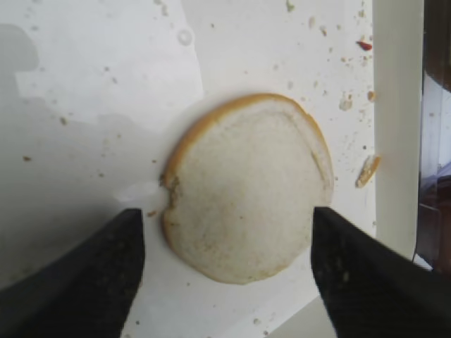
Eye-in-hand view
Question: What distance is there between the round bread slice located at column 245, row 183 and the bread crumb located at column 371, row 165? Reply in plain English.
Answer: The segment joining the round bread slice located at column 245, row 183 and the bread crumb located at column 371, row 165 has a length of 10.5 centimeters.

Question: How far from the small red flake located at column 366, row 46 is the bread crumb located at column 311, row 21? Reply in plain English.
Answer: Going straight from the bread crumb located at column 311, row 21 to the small red flake located at column 366, row 46 covers 4.6 centimeters.

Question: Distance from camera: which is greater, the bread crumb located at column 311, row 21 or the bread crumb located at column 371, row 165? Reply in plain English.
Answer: Of the bread crumb located at column 311, row 21 and the bread crumb located at column 371, row 165, the one sitting further away is the bread crumb located at column 371, row 165.

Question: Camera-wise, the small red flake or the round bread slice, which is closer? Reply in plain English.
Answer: Of the two, the small red flake and the round bread slice, the one nearest the camera is the round bread slice.

